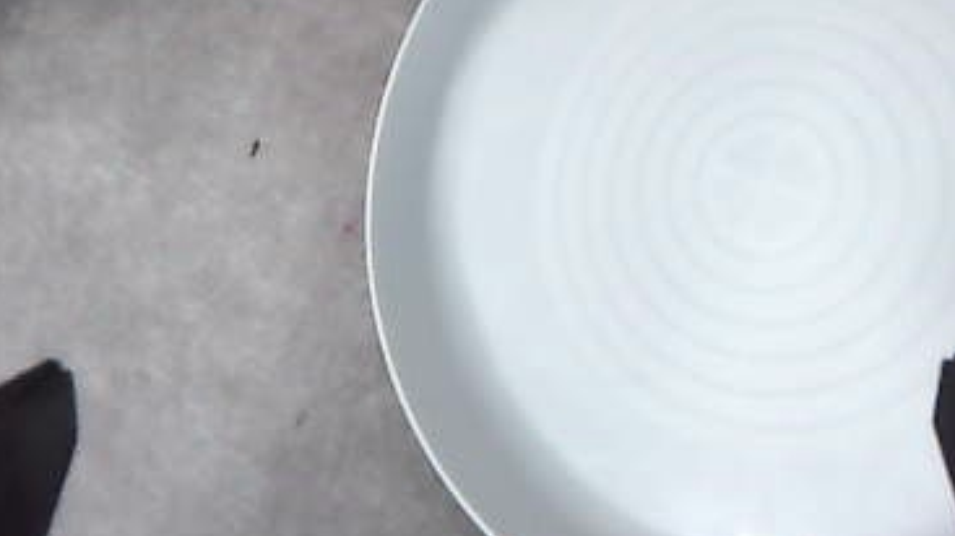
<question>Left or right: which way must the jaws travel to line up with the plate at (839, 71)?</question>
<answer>right</answer>
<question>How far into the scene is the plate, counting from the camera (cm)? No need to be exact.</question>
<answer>25 cm</answer>
